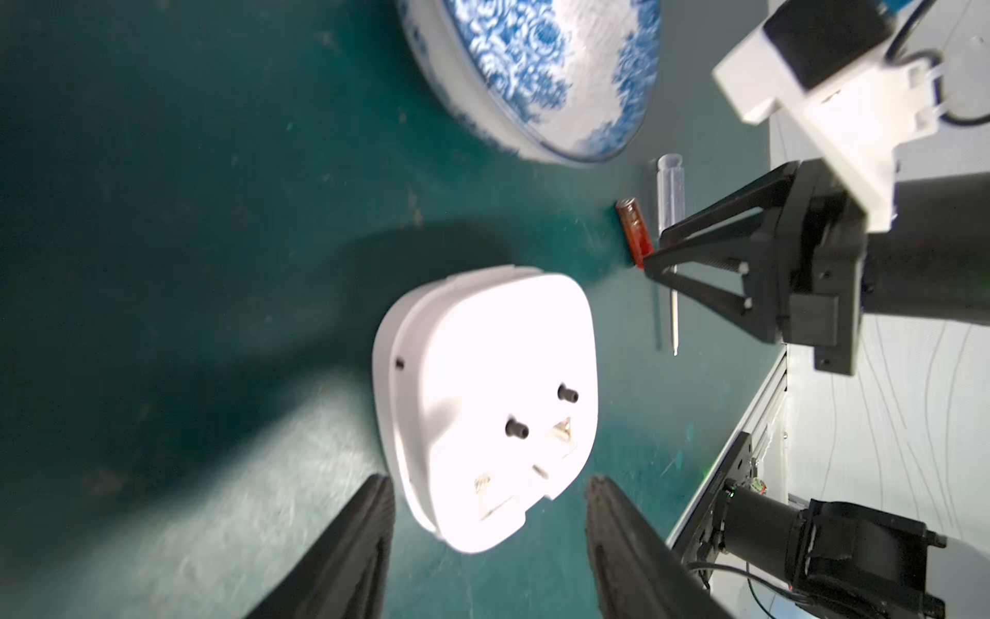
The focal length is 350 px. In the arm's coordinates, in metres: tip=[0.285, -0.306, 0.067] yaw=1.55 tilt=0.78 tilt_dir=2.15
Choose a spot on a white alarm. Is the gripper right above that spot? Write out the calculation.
White alarm: at (482, 396)
Spot straight below the gripper: (449, 465)
Offset right in the picture ≈ 0.014 m
Offset up in the picture ≈ 0.018 m
Picture right, in the arm's axes = (cos(yaw), sin(yaw)) = (cos(1.55), sin(1.55)) = (0.021, 1.000)
Picture up, in the arm's axes = (-sin(yaw), cos(yaw)) = (-1.000, 0.021)
Move = offset right × picture right + offset up × picture up = 0.014 × (0.021, 1.000) + 0.018 × (-1.000, 0.021) = (-0.018, 0.014) m
Goal = tip + move = (0.285, -0.306) + (-0.018, 0.014) = (0.267, -0.292) m
Distance to move = √((-0.018)² + 0.014²) = 0.023 m
Lined up (within 0.02 m)? 0.023 ≥ 0.02, so no
